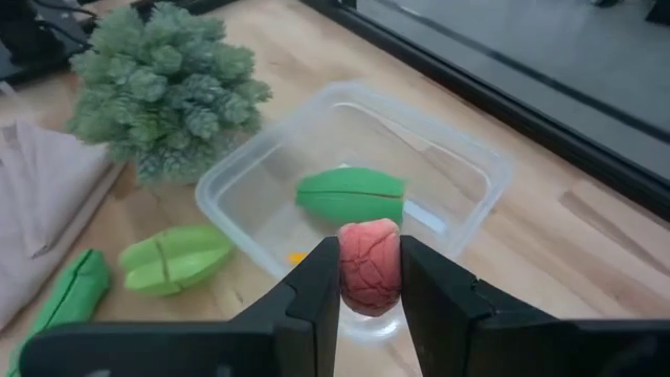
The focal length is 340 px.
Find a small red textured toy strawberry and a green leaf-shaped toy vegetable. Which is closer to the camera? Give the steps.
Small red textured toy strawberry: pixel (369, 265), depth: about 9.6 cm
Green leaf-shaped toy vegetable: pixel (348, 196), depth: about 25.6 cm
Comparison: 9.6 < 25.6
Closer: small red textured toy strawberry
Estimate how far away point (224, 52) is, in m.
0.24
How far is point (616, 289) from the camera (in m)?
0.25
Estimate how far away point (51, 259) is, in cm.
27.4
